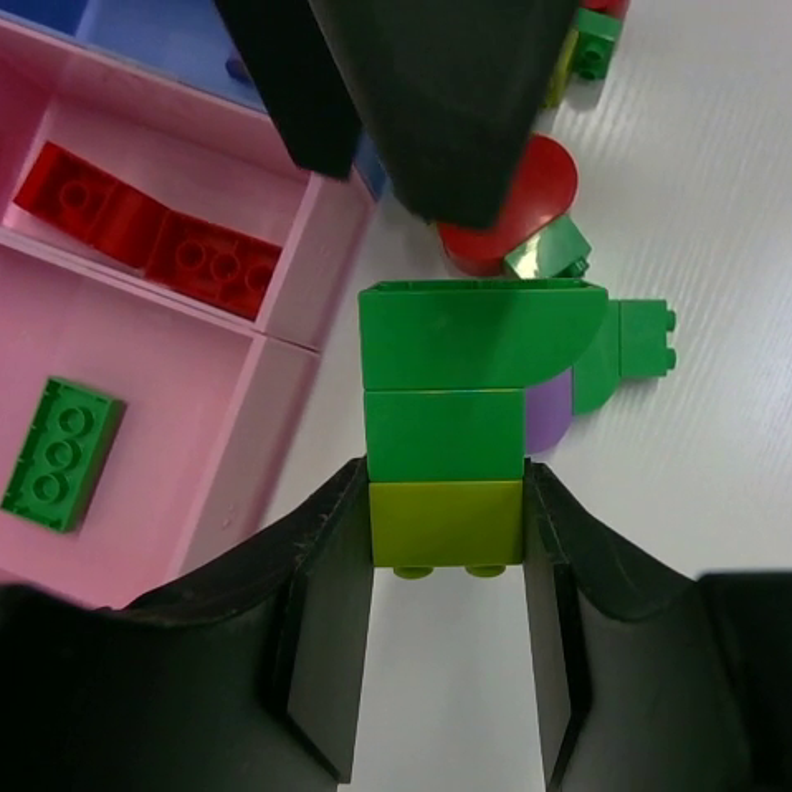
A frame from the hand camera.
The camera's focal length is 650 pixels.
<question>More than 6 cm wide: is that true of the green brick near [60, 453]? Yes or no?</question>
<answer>no</answer>
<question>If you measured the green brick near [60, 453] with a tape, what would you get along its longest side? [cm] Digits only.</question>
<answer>6.4</answer>
